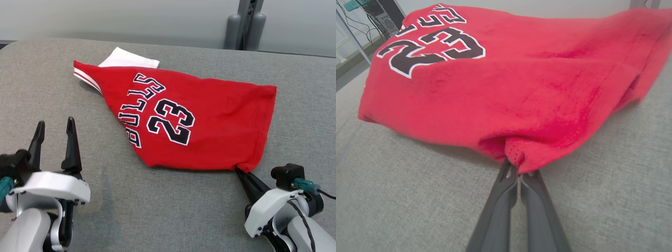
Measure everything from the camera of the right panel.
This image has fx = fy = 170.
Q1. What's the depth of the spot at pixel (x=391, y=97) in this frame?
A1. Maybe 166 mm.

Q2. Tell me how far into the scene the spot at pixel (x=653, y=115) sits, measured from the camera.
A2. About 122 mm.

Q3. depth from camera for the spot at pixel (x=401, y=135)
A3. 203 mm or so.

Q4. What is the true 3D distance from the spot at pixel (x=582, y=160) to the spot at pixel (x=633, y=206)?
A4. Roughly 38 mm.

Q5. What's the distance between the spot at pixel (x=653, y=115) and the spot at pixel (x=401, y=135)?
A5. Somewhere around 243 mm.

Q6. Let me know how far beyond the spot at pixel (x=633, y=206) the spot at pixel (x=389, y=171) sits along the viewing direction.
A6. Depth difference is 83 mm.

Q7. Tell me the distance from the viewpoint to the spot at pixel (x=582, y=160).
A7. The depth is 116 mm.

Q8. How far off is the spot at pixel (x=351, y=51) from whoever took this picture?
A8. About 1789 mm.

